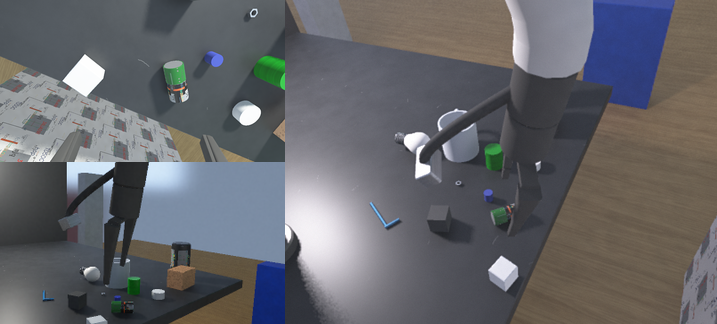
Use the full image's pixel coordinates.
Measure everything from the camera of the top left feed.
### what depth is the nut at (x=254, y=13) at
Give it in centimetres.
20.1 cm.

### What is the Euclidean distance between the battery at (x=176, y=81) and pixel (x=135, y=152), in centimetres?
60.0 cm.

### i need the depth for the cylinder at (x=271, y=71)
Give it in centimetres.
21.0 cm.

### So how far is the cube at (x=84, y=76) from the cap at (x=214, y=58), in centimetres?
15.7 cm.

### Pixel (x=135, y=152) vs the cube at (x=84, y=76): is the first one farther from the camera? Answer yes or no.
Yes.

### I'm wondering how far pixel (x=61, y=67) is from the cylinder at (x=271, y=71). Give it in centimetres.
27.0 cm.

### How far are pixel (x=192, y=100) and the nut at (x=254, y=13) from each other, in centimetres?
13.9 cm.

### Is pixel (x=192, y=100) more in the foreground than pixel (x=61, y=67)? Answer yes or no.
No.

